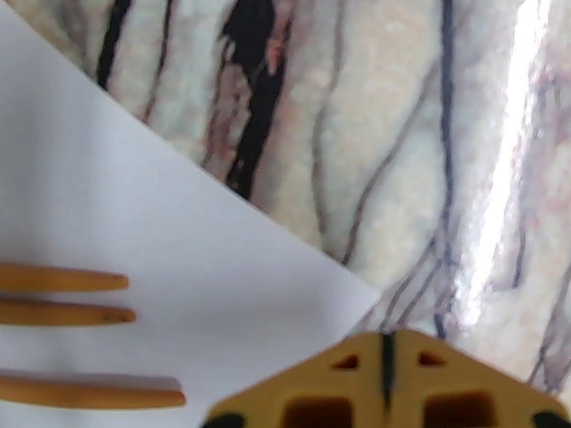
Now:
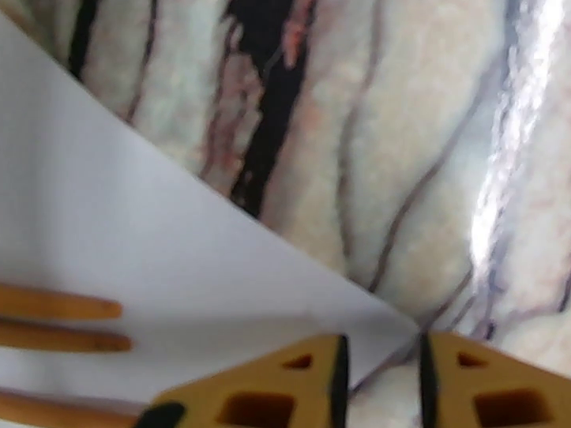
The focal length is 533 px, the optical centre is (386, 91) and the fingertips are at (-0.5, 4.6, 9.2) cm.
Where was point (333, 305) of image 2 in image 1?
[312, 278]
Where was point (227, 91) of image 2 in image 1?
[223, 94]
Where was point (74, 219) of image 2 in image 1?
[93, 203]
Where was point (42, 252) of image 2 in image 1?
[61, 234]
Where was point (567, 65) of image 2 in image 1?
[496, 67]
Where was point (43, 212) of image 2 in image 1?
[66, 199]
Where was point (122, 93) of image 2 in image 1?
[140, 97]
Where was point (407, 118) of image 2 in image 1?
[366, 113]
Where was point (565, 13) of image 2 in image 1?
[492, 24]
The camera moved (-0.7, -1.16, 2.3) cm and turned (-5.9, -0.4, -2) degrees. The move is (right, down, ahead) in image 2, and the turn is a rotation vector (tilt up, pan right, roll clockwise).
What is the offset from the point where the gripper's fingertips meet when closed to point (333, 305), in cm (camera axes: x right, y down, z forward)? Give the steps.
Match in image 1: (312, 278)
Lens distortion: small
Corrected for the turn = (312, 278) rotated by (5.9, 0.4, 2) degrees = (313, 216)
Disparity in y = 216 - 305 = -89 px
Pixels from centre = 216 - 91 = 125 px
Depth = (focal length · move down - pixels from centre · move ahead) / disparity = (533 · (-1.16) - 125 · 2.3) / (-89) = (-618.28 - 287.5) / (-89) = -905.78 / (-89) = 10.2 cm
Right of the camera ≈ -1.1 cm
Down from the camera ≈ 4.4 cm
From the fingertips = (right, down, depth) - fingertips = (-1.1, 4.4, 10.2) - (-0.5, 4.6, 9.2) = (-0.6, -0.2, 1.0) cm
Between the fingers? maybe
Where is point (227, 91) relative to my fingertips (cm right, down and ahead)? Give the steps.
Match in image 1: (223, 94)
Lens distortion: small
Corrected for the turn = (223, 94) rotated by (5.9, 0.4, 2) degrees = (227, 33)
Disparity in y = 33 - 91 = -58 px
Pixels from centre = 33 - 91 = -58 px
Depth = (focal length · move down - pixels from centre · move ahead) / disparity = (533 · (-1.16) - (-58) · 2.3) / (-58) = (-618.28 - (-133.4)) / (-58) = -484.88 / (-58) = 8.4 cm
Right of the camera = (x - centre x) · depth / focal length = (227 - 386) · 8.4 / 533 = -2.5 cm
Down from the camera = (y - centre y) · depth / focal length = (91 - 91) · 8.4 / 533 = 0.0 cm
From the fingertips = (right, down, depth) - fingertips = (-2.5, 0.0, 8.4) - (-0.5, 4.6, 9.2) = (-2.0, -4.6, -0.8) cm
Between the fingers? no
